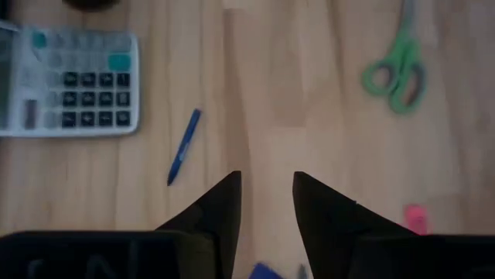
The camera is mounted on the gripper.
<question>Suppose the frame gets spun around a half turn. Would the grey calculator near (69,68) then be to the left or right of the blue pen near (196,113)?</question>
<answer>right</answer>
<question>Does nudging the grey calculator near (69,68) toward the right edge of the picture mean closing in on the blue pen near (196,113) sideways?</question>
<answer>yes</answer>
